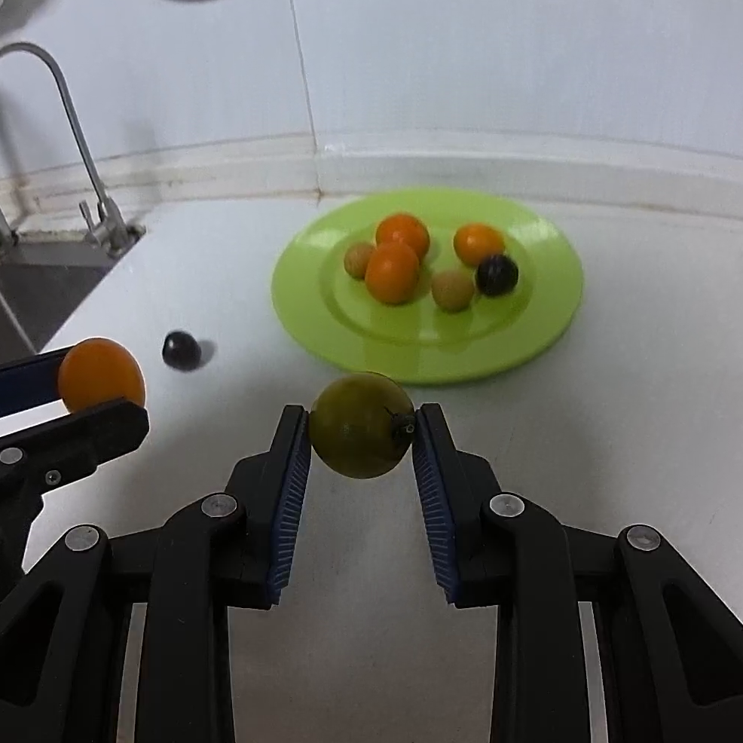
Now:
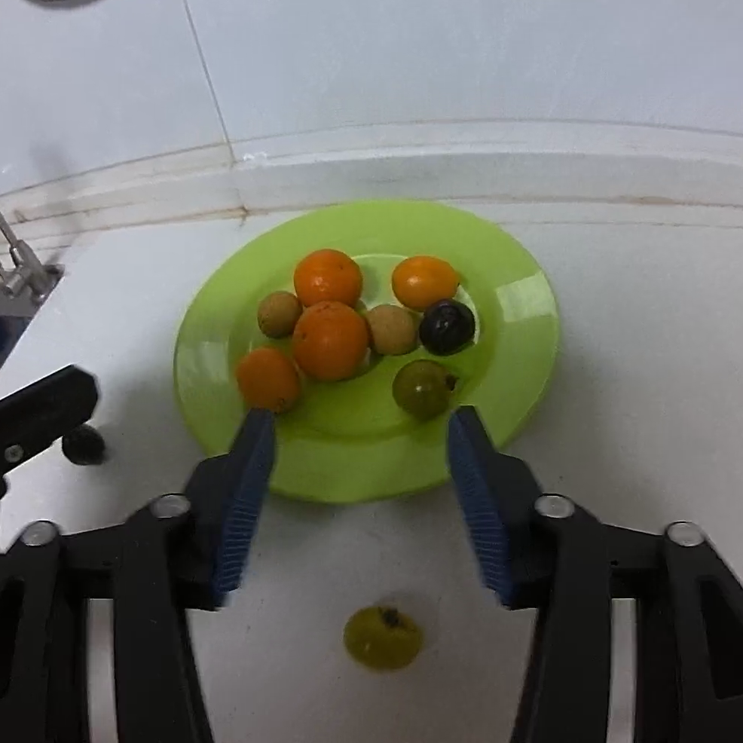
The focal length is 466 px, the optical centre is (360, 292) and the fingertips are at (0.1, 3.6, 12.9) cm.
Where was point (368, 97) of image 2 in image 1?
[435, 106]
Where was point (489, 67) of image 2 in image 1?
[532, 90]
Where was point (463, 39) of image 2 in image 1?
[513, 66]
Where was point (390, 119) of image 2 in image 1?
[451, 126]
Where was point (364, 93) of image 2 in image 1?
[432, 103]
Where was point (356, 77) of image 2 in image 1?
[427, 89]
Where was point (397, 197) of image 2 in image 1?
[452, 190]
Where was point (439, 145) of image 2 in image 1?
[488, 150]
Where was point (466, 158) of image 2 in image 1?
[508, 162]
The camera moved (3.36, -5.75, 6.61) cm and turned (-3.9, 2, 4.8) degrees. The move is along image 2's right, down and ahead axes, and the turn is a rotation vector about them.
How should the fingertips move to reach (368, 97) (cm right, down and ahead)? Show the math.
In image 1: (435, 106)
Lens distortion: too large to triangulate
Estimated depth: about 32.2 cm
Right of the camera: about 0.6 cm
Down from the camera: about -14.4 cm
Offset = (right, down, depth) - fingertips = (0.6, -14.4, 32.2) - (0.1, 3.6, 12.9) = (0.5, -18.0, 19.3) cm
Would the fingertips close on that exact spot? no
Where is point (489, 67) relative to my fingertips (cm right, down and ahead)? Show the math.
In image 1: (532, 90)
Lens distortion: too large to triangulate
Estimated depth: about 29.0 cm
Right of the camera: about 9.0 cm
Down from the camera: about -15.8 cm
Offset = (right, down, depth) - fingertips = (9.0, -15.8, 29.0) - (0.1, 3.6, 12.9) = (8.9, -19.4, 16.1) cm
Would the fingertips close on that exact spot? no
